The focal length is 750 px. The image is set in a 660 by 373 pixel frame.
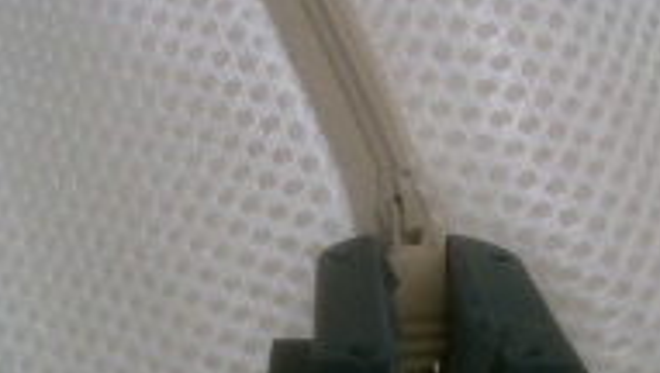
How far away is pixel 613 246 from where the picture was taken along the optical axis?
0.372ft

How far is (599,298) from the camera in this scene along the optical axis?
0.111 m

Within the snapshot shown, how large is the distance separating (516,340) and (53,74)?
0.085m

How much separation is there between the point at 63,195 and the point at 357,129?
48mm

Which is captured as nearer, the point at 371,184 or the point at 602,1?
the point at 371,184

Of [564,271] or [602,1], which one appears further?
[602,1]

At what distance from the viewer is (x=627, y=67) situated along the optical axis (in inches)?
5.19

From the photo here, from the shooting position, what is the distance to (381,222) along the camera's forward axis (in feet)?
0.336

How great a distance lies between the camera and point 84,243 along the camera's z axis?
116 mm

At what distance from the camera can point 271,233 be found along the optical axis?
102 mm

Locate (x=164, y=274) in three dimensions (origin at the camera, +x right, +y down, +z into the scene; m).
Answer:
(-0.024, 0.013, 0.108)

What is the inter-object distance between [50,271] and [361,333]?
65 mm

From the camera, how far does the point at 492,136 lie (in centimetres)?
11.3

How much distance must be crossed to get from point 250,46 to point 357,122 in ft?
0.063

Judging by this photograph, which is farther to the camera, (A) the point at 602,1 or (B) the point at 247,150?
(A) the point at 602,1

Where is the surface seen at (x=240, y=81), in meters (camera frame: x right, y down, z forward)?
(-0.013, -0.015, 0.110)

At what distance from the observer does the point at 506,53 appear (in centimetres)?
13.2

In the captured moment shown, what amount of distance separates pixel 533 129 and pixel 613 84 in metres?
0.019

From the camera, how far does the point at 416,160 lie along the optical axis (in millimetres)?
109

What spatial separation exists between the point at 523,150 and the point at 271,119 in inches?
1.56

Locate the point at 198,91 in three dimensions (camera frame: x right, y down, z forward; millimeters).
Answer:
(-19, -14, 111)
